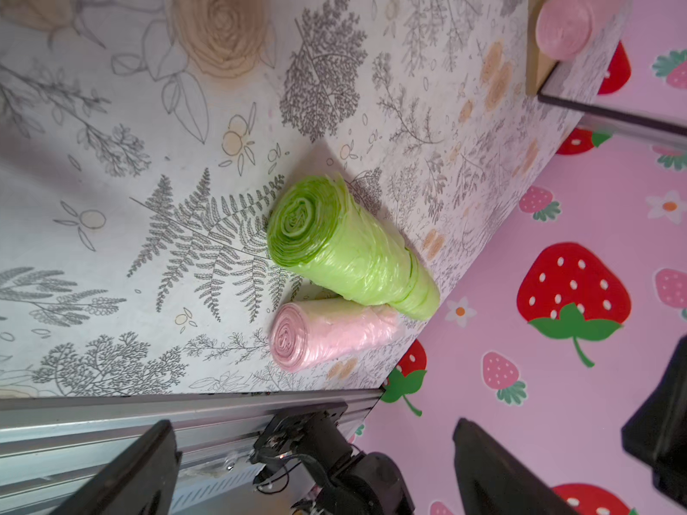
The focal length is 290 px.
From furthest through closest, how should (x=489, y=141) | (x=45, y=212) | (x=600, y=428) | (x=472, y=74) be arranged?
(x=600, y=428)
(x=489, y=141)
(x=472, y=74)
(x=45, y=212)

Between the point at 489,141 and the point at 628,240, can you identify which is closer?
the point at 489,141

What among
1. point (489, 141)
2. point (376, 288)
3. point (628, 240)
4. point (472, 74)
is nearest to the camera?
point (376, 288)

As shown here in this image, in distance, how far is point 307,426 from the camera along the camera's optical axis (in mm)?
367

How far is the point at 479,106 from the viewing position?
30.3cm

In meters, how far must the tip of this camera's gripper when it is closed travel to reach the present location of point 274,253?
0.096

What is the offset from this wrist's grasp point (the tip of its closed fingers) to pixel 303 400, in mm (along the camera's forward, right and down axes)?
(253, -43, 112)

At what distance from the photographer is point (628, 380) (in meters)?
0.505

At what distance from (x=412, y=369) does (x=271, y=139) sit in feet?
1.943

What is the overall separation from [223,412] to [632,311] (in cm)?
66.5

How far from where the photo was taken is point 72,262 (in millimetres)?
112

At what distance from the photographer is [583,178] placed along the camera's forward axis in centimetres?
62.3

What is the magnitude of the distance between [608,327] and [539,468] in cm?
25.6

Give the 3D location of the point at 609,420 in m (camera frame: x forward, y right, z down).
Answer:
(0.498, 0.432, 0.250)

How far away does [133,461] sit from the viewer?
60mm

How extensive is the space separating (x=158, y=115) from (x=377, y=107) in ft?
0.447

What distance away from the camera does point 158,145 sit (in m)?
0.116

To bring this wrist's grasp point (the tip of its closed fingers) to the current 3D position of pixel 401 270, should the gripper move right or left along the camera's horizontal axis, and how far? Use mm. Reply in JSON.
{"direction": "right", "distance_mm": 53}

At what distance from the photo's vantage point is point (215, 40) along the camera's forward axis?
114 mm

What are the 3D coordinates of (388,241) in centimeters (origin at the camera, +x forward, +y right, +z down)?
(21.2, 3.2, -1.0)

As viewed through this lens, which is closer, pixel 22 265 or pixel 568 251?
pixel 22 265

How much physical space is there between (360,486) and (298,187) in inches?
12.19

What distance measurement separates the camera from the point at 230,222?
0.158 m

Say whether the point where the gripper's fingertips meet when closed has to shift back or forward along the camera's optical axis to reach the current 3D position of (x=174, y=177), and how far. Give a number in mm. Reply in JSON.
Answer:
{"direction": "forward", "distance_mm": 33}

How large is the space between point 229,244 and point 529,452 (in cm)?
62.0

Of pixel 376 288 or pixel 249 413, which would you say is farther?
pixel 249 413

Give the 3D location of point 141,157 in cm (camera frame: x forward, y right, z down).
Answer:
(11.3, -8.3, -3.8)
